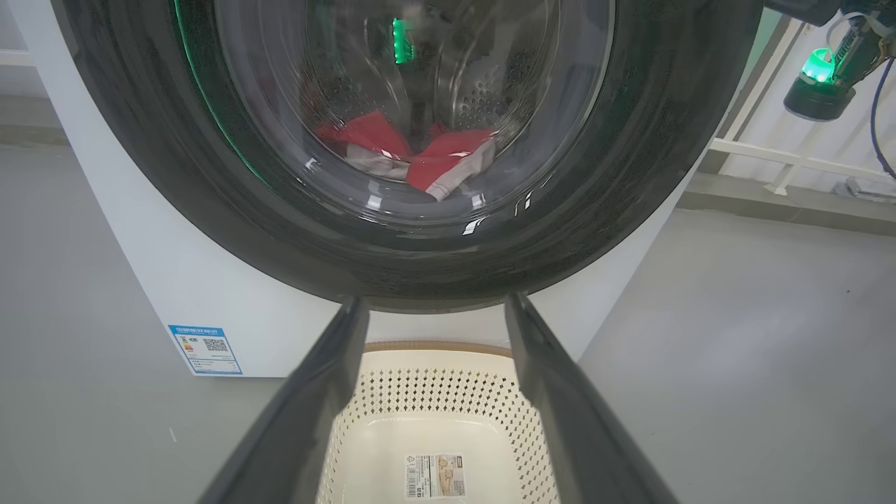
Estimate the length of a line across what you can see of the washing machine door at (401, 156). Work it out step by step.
Actual size ~ 48.1 cm
Opposite edges: (130, 156), (699, 156)
Apparent size = 699 - 130 = 569 px
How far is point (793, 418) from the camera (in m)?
0.584
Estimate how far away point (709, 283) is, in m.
0.893
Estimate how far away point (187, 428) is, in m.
0.469
